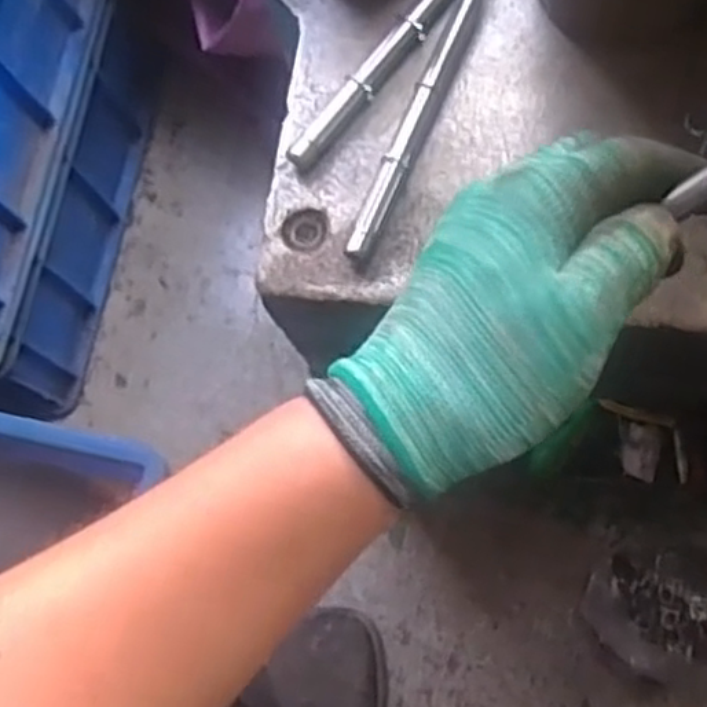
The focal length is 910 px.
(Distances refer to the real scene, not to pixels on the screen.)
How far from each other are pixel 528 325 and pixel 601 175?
0.060m

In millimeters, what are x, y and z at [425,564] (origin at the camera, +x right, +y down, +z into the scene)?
(68, 187, 801)

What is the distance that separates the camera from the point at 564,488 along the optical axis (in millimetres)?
783

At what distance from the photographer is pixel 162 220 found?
3.088 feet

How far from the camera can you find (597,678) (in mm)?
750

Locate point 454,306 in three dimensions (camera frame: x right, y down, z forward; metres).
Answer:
(0.033, -0.015, 0.286)

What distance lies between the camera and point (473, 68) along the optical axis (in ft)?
1.430

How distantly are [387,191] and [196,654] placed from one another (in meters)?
0.211

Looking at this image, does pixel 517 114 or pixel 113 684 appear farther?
pixel 517 114

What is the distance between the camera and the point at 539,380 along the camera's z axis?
0.894 feet

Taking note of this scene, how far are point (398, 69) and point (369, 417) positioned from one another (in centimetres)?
21.7

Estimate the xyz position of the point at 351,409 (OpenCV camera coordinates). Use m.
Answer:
(0.001, 0.018, 0.290)

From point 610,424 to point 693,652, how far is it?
8.02 inches

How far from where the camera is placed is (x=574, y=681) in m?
0.753

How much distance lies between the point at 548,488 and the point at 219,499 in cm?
54.5

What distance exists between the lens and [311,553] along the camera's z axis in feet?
0.968

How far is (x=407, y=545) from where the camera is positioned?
806mm

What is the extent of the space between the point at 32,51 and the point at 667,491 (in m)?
0.633

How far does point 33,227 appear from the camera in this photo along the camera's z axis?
0.788 meters
